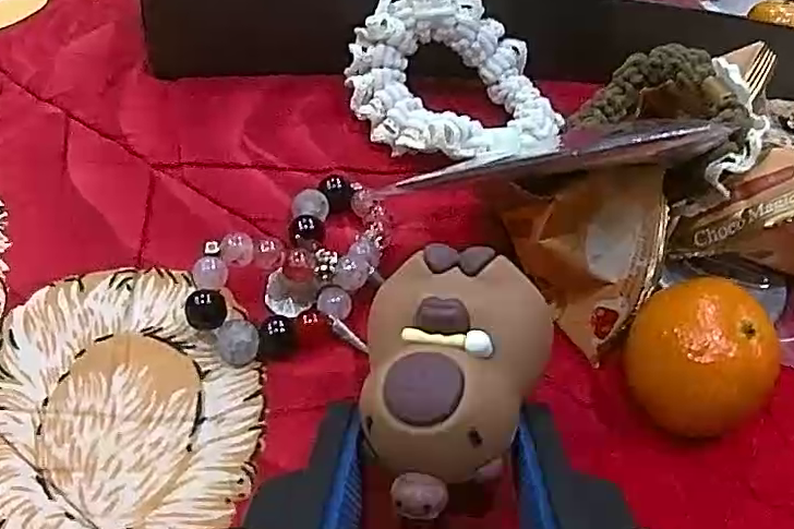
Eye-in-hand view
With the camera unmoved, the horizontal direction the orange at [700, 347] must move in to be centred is left.
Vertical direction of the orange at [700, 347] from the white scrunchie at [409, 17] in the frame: down
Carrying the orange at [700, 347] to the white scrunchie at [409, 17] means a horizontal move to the left in the frame.
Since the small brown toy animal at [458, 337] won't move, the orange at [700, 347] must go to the left in the image to meet it.
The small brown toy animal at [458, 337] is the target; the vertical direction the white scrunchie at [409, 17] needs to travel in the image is down.
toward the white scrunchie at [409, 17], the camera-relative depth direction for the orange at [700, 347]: farther
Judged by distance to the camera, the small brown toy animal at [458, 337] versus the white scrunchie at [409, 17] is closer.
